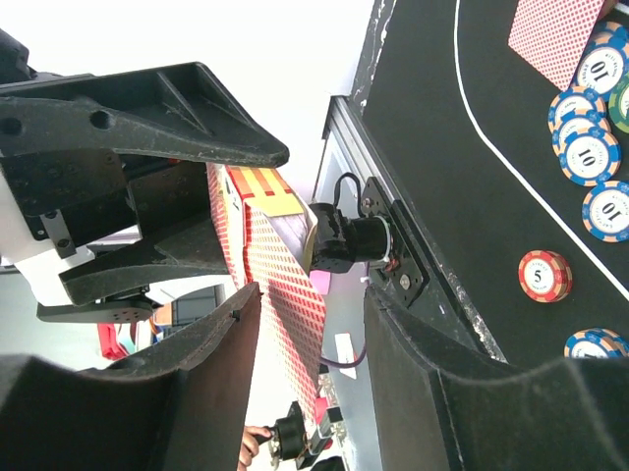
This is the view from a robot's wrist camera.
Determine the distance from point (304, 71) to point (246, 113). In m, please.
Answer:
~0.521 meters.
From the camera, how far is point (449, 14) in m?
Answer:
~0.391 meters.
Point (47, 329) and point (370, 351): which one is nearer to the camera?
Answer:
Point (370, 351).
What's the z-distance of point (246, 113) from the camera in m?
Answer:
~0.189 meters.
